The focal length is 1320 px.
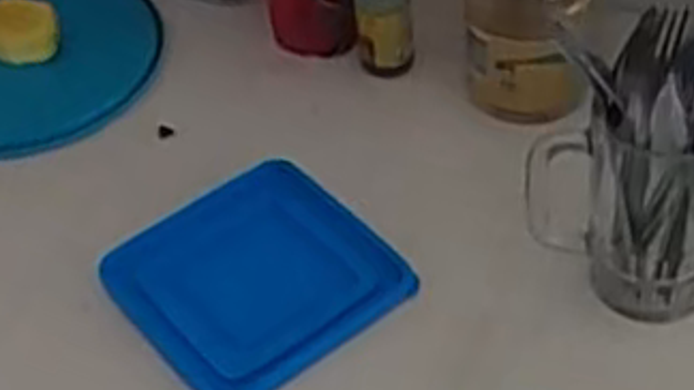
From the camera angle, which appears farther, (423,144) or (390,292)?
(423,144)

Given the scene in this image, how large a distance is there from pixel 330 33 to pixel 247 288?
21.1 cm

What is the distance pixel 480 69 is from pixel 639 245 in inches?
6.52

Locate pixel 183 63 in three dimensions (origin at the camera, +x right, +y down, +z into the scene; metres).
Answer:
(-0.114, -0.092, 0.915)

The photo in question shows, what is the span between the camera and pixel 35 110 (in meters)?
0.885

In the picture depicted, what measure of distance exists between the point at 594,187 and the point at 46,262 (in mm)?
335

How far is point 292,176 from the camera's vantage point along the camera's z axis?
80.3cm

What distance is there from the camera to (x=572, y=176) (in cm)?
68.4

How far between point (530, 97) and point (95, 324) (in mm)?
295

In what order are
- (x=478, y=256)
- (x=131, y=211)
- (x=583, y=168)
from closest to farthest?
(x=583, y=168)
(x=478, y=256)
(x=131, y=211)

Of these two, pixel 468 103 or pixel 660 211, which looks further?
pixel 468 103

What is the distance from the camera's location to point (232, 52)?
0.913m

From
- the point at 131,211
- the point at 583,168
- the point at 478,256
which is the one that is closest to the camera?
the point at 583,168

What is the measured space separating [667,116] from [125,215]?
0.345 m

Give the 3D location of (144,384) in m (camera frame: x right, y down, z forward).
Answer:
(-0.112, 0.104, 0.733)

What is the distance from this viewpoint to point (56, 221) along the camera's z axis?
833mm

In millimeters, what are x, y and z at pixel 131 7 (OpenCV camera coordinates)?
(-154, -134, 938)

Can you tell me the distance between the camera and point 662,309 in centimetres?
71.7

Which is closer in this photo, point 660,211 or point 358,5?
point 660,211

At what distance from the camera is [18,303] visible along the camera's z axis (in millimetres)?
788

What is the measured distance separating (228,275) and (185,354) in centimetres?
5.1

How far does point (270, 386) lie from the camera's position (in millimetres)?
703

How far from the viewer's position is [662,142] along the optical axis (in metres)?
0.692
